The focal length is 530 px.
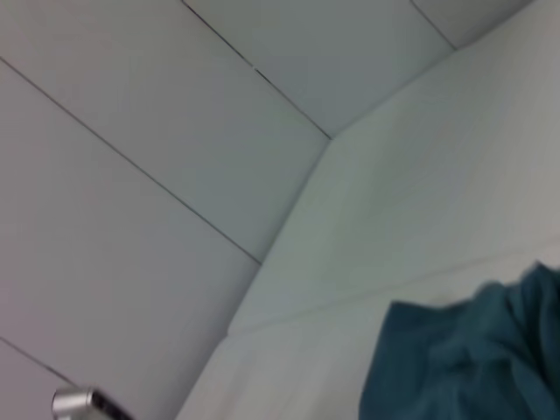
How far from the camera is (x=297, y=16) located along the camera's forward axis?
43.36 inches

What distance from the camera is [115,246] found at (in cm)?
101.4

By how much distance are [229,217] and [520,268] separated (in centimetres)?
73.3

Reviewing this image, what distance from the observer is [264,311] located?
0.925 m

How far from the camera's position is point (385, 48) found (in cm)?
107.3

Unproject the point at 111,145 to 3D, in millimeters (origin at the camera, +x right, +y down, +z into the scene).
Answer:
(-344, -132, 1058)

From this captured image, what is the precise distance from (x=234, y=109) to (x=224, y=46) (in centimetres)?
15.4

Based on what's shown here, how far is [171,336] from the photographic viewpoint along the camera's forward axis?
1.021m

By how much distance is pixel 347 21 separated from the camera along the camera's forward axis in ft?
3.485

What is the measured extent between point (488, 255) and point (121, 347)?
0.699 m

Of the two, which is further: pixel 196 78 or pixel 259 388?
pixel 196 78

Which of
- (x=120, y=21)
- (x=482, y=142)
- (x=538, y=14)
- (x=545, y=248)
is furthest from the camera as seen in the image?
(x=120, y=21)

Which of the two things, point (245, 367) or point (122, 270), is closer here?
point (245, 367)

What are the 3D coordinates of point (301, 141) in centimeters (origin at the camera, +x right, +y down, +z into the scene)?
(3.9, -17.2, 128.3)

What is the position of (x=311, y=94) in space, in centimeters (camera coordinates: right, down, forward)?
(6.3, -27.8, 124.8)

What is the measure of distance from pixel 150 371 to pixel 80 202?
1.124ft

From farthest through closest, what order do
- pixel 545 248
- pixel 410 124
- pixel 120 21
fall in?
pixel 120 21 → pixel 410 124 → pixel 545 248

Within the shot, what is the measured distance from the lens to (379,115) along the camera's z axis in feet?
3.750

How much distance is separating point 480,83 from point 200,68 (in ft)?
2.045

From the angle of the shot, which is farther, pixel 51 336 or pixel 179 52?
pixel 179 52

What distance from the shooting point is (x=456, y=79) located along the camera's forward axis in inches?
36.35

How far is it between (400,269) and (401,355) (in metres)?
0.158

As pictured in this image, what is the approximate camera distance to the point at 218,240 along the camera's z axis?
1115mm
